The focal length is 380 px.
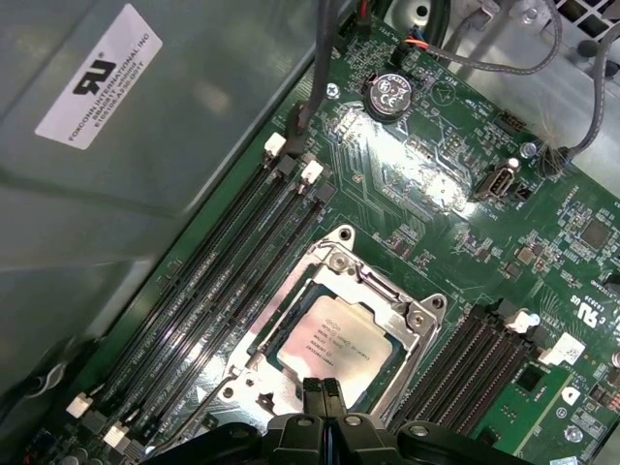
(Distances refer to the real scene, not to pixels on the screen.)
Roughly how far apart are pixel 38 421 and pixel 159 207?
127 millimetres

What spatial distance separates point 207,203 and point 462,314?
0.441ft

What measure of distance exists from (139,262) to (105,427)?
0.072 metres

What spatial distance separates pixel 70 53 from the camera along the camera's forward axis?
0.218ft

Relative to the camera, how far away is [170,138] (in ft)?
0.389

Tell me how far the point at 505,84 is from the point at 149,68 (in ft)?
0.610

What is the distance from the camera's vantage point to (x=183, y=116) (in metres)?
0.116

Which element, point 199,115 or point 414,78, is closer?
point 199,115

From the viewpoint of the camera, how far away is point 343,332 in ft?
0.578

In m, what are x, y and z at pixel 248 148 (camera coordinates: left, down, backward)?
(0.030, -0.043, -0.186)

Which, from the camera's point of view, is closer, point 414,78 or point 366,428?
point 366,428

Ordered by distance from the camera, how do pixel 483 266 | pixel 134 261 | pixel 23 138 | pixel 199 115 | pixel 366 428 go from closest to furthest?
pixel 23 138, pixel 366 428, pixel 199 115, pixel 134 261, pixel 483 266

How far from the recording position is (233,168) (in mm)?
185

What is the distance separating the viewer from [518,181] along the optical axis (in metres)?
0.187

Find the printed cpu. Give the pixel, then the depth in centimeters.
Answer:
[334,339], 17.6 centimeters

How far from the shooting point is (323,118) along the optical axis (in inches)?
7.33

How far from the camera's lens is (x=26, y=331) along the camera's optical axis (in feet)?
0.409

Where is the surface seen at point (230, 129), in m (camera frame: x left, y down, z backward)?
(0.033, -0.045, -0.159)
